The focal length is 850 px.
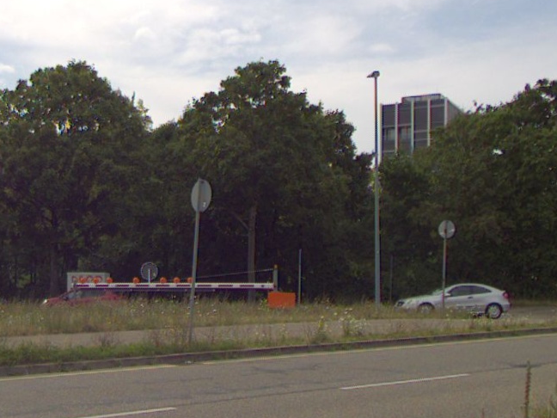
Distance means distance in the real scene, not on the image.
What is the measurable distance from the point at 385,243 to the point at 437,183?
4.07 metres

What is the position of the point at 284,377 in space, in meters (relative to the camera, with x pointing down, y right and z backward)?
(2.21, 0.06, -11.85)

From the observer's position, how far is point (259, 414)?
28.3ft

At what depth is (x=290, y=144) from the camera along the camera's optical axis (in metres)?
44.6

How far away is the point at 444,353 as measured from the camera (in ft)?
52.2

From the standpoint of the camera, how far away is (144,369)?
12454 mm

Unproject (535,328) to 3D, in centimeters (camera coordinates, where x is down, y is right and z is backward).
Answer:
(286, 615, -2309)

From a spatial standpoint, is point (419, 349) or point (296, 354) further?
point (419, 349)

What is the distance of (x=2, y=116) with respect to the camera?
43106mm

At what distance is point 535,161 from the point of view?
4677 centimetres

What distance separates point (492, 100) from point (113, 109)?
81.2ft

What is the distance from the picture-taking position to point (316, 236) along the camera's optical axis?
157ft

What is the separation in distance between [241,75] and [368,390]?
31.1m

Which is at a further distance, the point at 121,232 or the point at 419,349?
the point at 121,232

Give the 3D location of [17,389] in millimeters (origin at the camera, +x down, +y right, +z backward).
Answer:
(2143, -3175, -10000)

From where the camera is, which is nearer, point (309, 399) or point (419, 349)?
point (309, 399)

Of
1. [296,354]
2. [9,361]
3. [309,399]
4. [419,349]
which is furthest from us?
[419,349]

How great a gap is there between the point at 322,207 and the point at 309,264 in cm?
925

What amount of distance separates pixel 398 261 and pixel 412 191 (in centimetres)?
363

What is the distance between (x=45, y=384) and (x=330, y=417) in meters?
3.83

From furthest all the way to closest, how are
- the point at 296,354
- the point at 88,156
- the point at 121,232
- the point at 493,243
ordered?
the point at 121,232 > the point at 493,243 > the point at 88,156 > the point at 296,354

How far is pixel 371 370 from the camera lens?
13.0 metres

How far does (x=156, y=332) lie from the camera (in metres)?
15.2
